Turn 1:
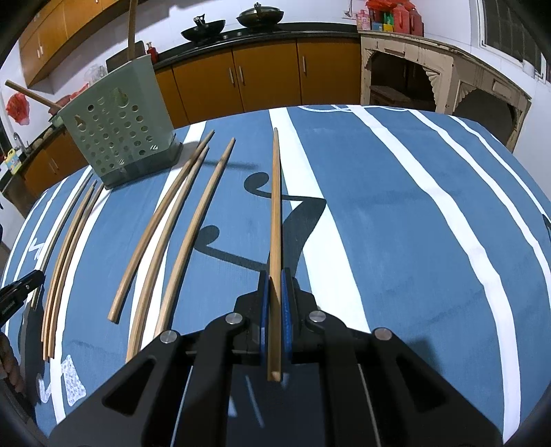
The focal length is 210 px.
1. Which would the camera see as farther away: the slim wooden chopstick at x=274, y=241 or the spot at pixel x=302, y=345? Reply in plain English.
The slim wooden chopstick at x=274, y=241, it's more distant.
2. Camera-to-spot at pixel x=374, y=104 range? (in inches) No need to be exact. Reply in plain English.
Close to 40 inches.
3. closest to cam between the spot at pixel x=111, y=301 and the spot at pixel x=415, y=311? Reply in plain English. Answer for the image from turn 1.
I'd say the spot at pixel x=415, y=311.
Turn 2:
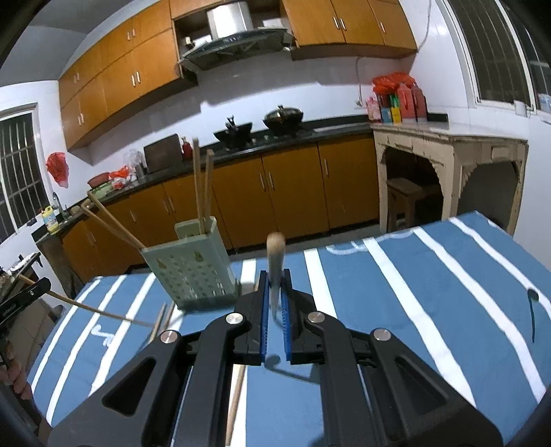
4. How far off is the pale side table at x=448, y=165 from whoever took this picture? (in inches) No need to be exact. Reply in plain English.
Depth: 23 inches.
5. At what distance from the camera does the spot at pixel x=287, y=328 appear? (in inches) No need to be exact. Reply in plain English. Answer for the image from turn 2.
I'd estimate 3 inches.
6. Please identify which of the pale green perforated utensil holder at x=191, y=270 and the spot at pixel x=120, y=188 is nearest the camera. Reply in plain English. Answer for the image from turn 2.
The nearer one is the pale green perforated utensil holder at x=191, y=270.
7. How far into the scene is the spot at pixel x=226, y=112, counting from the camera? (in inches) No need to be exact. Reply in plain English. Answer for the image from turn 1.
About 48 inches.
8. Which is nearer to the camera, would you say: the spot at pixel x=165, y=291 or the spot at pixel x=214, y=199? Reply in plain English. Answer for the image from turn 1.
The spot at pixel x=165, y=291 is the nearer one.
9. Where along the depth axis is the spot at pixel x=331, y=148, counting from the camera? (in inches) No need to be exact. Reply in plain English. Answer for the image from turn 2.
I'd say 51 inches.
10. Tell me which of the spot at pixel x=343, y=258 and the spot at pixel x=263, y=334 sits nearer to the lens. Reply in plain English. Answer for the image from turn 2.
Closer: the spot at pixel x=263, y=334
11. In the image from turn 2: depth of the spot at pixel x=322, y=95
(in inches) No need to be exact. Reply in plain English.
Maybe 64 inches.
